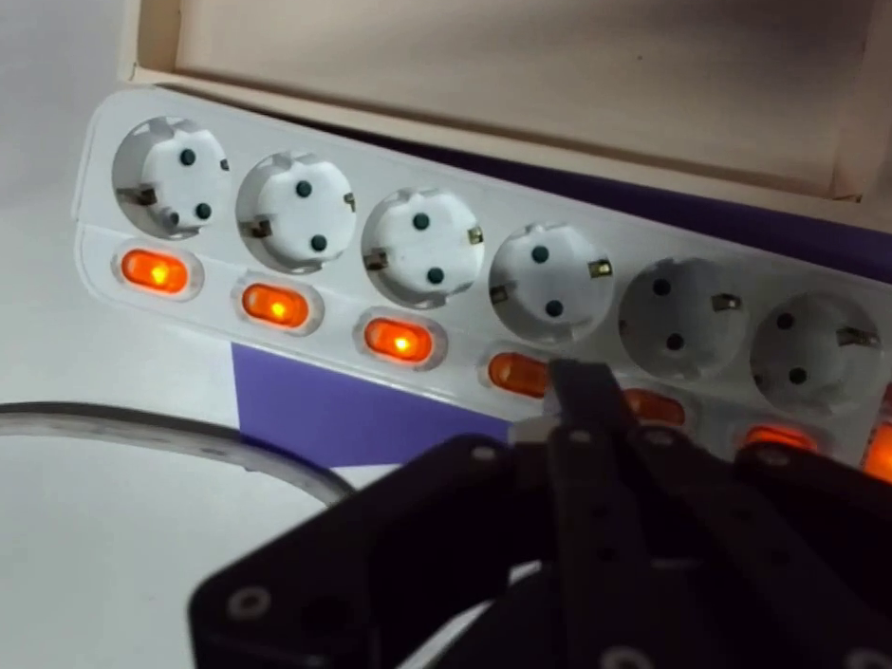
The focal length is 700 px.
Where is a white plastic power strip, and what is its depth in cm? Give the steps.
Pixel: (530, 273)
Edge pixels: (78, 184), (880, 401)
Size in the image = √((880 − 78)² + (401 − 184)²) = 831 px
True size ≈ 26.2 cm
Depth = focal length × true size ÷ size in the image = 700 × 26.2 ÷ 831 = 22.1 cm
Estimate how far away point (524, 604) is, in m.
0.09
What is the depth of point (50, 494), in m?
0.28
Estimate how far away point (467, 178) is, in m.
0.22
